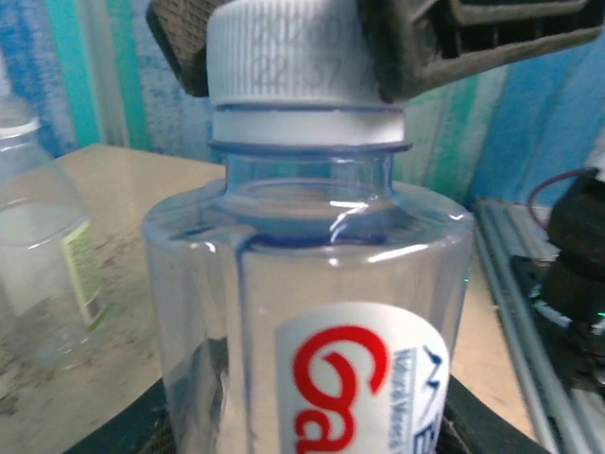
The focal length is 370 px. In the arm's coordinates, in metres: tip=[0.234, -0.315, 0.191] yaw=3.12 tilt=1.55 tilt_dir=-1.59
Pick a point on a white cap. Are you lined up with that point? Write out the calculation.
White cap: at (302, 56)
Going straight down, the gripper lands: below the picture
Gap right in the picture ≈ -0.005 m
Gap up in the picture ≈ -0.017 m, ignoring height (the point only appears above the landing spot because of the viewpoint)
Picture right, in the arm's axes = (cos(yaw), sin(yaw)) = (cos(3.12), sin(3.12)) = (-1.000, 0.022)
Picture up, in the arm's axes = (-sin(yaw), cos(yaw)) = (-0.022, -1.000)
Move = gap right · picture right + gap up · picture up = -0.005 · (-1.000, 0.022) + (-0.017) · (-0.022, -1.000) = (0.005, 0.017) m
New position = tip + move = (0.234, -0.315) + (0.005, 0.017) = (0.239, -0.298) m
Length of the move = √(0.005² + 0.017²) = 0.018 m
Lined up (within 0.02 m)? 0.018 < 0.02, so yes
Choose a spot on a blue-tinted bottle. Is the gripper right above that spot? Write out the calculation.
Blue-tinted bottle: at (312, 312)
Going straight down, the gripper lands: below the picture
Gap right in the picture ≈ -0.001 m
Gap up in the picture ≈ -0.031 m, ignoring height (the point only appears above the landing spot because of the viewpoint)
Picture right, in the arm's axes = (cos(yaw), sin(yaw)) = (cos(3.12), sin(3.12)) = (-1.000, 0.022)
Picture up, in the arm's axes = (-sin(yaw), cos(yaw)) = (-0.022, -1.000)
Move = gap right · picture right + gap up · picture up = -0.001 · (-1.000, 0.022) + (-0.031) · (-0.022, -1.000) = (0.002, 0.031) m
New position = tip + move = (0.234, -0.315) + (0.002, 0.031) = (0.236, -0.284) m
Length of the move = √(0.002² + 0.031²) = 0.031 m
Lined up (within 0.02 m)? 0.031 ≥ 0.02, so no
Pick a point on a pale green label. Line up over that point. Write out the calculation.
Pale green label: at (82, 268)
Going straight down, the gripper lands: below the picture
Gap right in the picture ≈ -0.156 m
Gap up in the picture ≈ 0.150 m
Picture right, in the arm's axes = (cos(yaw), sin(yaw)) = (cos(3.12), sin(3.12)) = (-1.000, 0.022)
Picture up, in the arm's axes = (-sin(yaw), cos(yaw)) = (-0.022, -1.000)
Move = gap right · picture right + gap up · picture up = -0.156 · (-1.000, 0.022) + 0.150 · (-0.022, -1.000) = (0.153, -0.153) m
New position = tip + move = (0.234, -0.315) + (0.153, -0.153) = (0.387, -0.468) m
Length of the move = √(0.153² + (-0.153)²) = 0.216 m
Lined up to begin with (within 0.02 m)? 0.216 ≥ 0.02, so no
